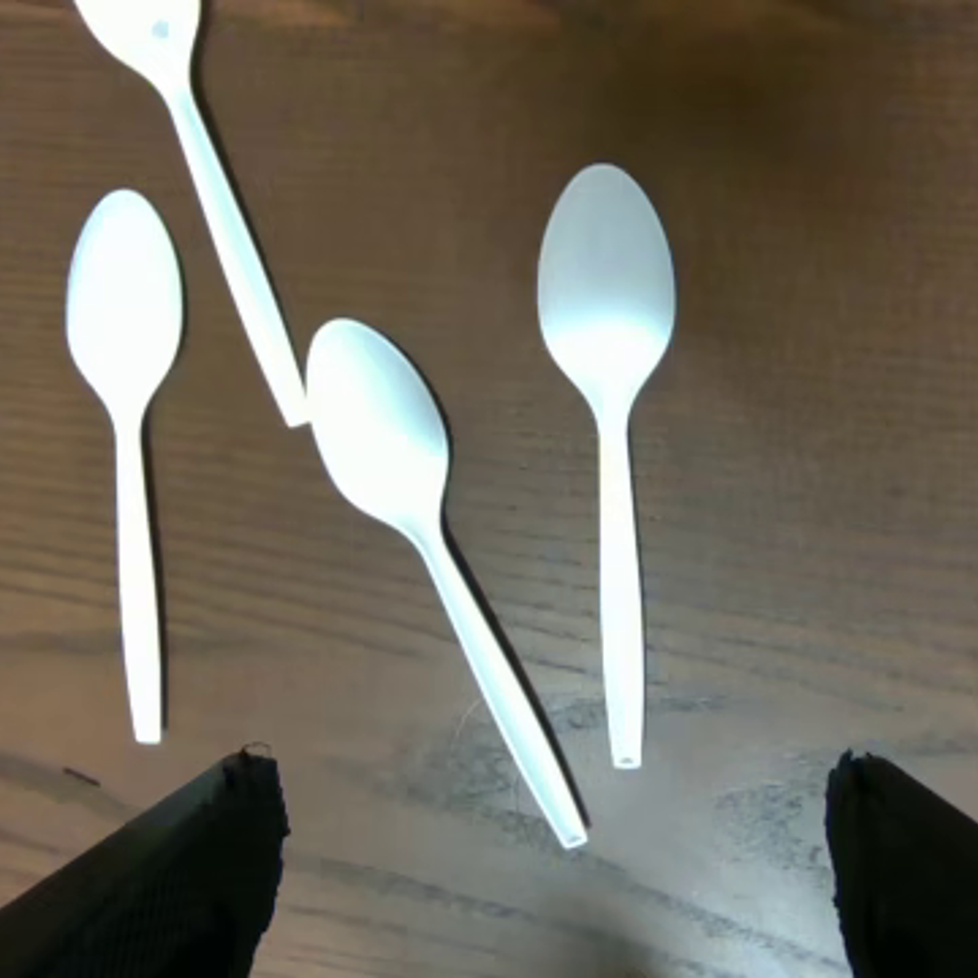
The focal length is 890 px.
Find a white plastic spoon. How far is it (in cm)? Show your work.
Location: (123, 281)
Edges: (123, 191), (123, 653)
Apparent size = 653 - 191 = 462 px
Actual size: about 14.1 cm
Distance = focal length * actual size / apparent size = 890 * 14.1 / 462 = 27.2 cm
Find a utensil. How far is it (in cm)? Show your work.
Location: (378, 417)
Edges: (326, 327), (583, 840)
Apparent size = sqrt((583 - 326)^2 + (840 - 327)^2) = 574 px
Actual size: about 16.9 cm
Distance = focal length * actual size / apparent size = 890 * 16.9 / 574 = 26.2 cm
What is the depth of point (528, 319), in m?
0.248
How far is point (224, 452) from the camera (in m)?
0.265
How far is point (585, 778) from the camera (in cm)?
26.1
